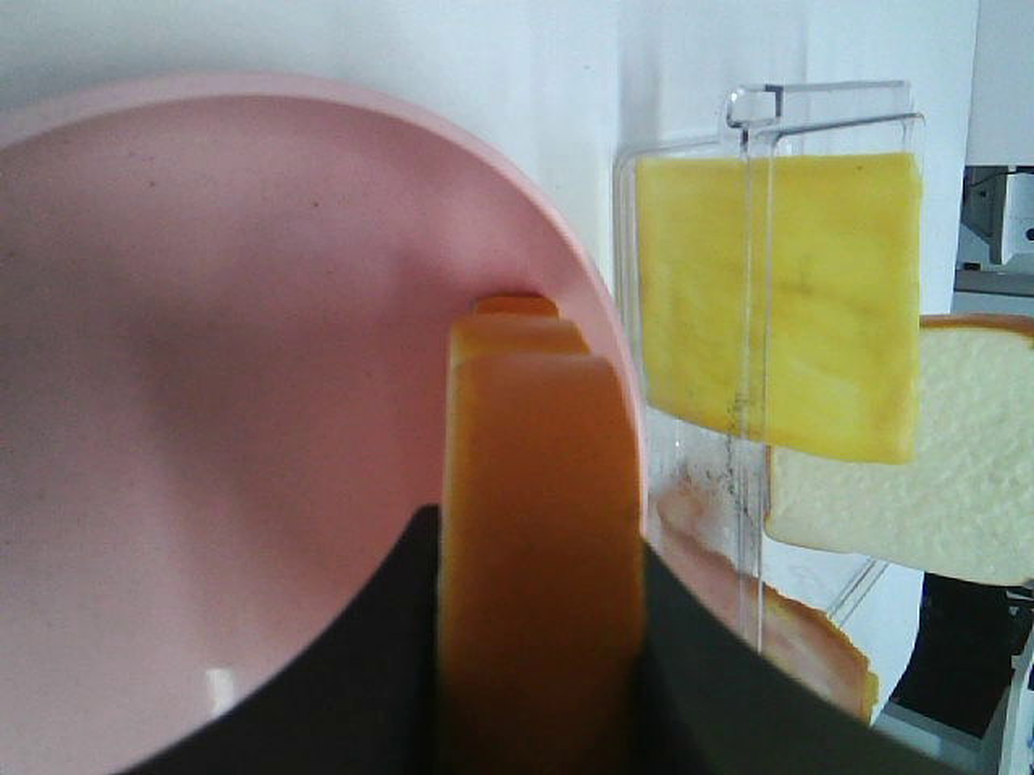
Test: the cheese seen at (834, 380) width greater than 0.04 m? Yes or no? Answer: Yes
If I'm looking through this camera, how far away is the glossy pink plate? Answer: About 0.147 m
